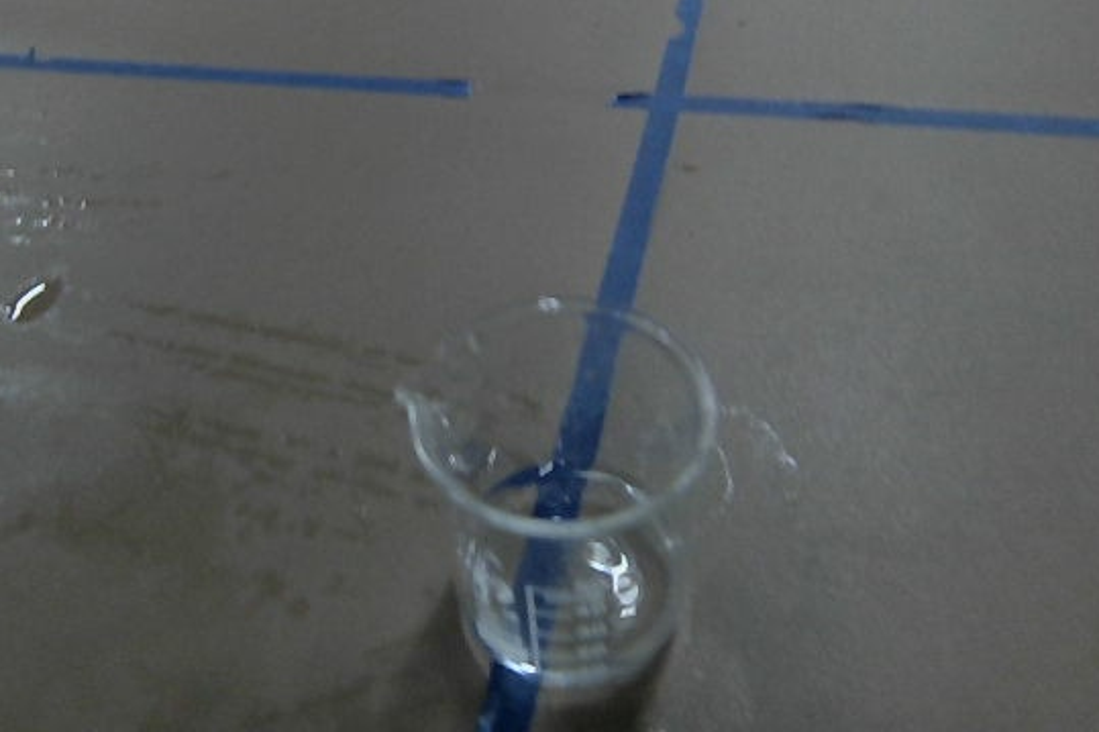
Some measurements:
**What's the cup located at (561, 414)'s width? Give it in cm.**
I'd say 6.0 cm.

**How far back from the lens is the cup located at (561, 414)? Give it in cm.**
Depth: 22.9 cm.

